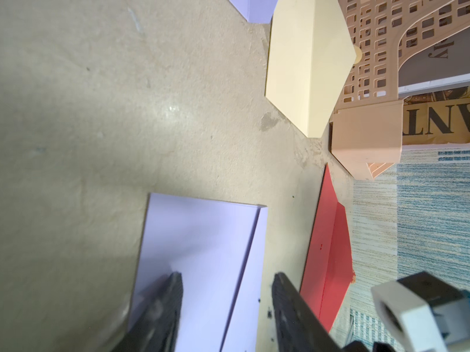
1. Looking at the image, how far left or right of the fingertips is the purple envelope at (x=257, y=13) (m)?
Around 0.021 m to the right.
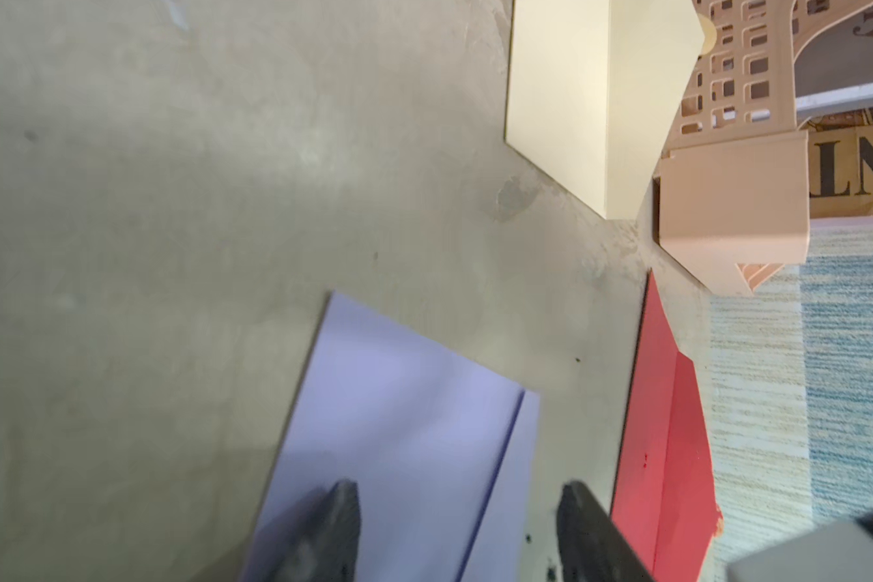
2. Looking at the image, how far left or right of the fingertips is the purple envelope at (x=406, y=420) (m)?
Around 0.014 m to the left.
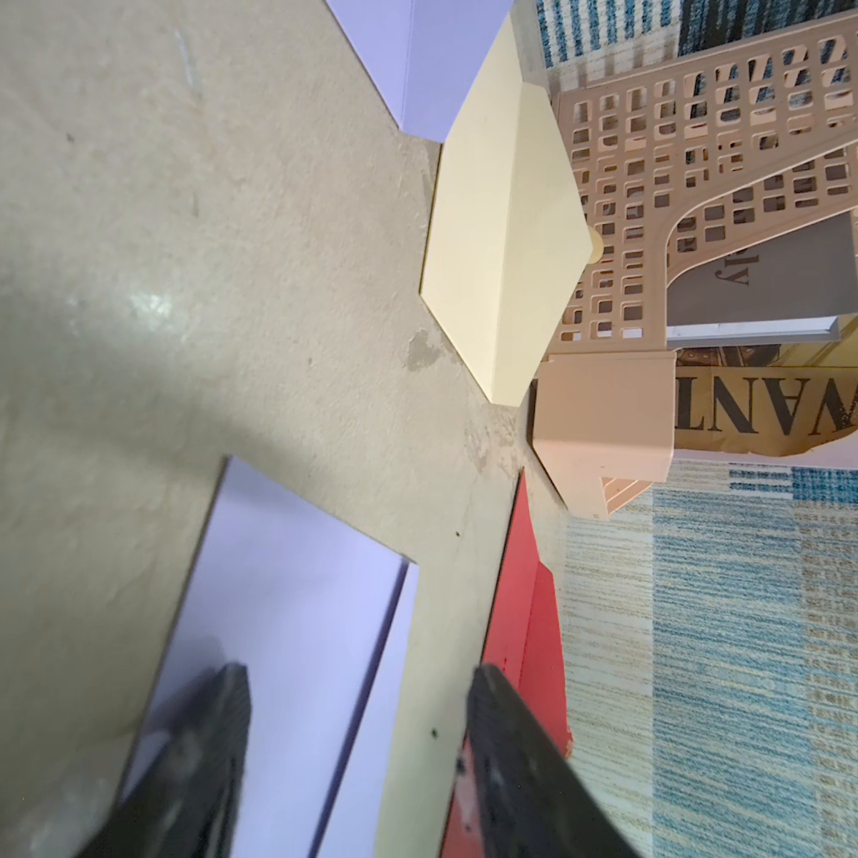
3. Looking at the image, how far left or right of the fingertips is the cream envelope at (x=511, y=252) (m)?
Around 0.078 m to the right.
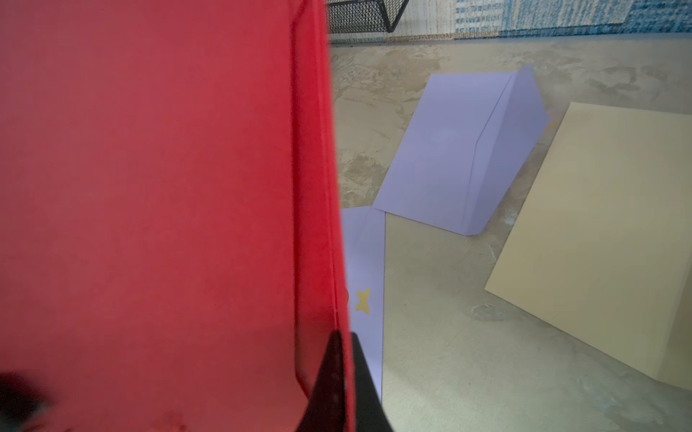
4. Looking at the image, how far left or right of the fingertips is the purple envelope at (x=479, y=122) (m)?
Around 0.171 m to the right.
